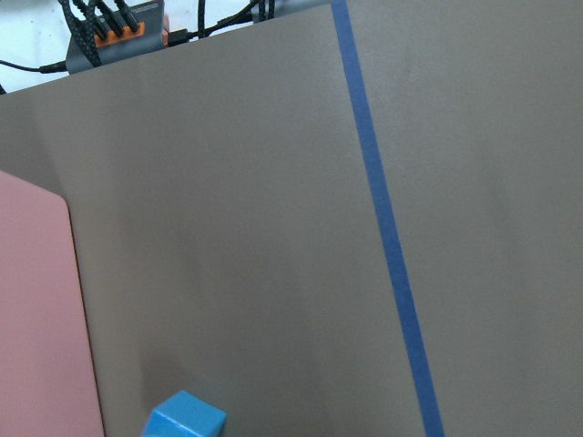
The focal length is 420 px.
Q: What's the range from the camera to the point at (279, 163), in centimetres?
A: 26.5 cm
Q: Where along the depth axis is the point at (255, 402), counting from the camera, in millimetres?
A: 246 mm
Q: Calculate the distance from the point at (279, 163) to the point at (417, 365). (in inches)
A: 5.7 in
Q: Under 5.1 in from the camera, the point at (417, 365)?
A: no
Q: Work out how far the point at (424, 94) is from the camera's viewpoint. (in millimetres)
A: 258 mm
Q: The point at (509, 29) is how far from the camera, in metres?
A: 0.256 m
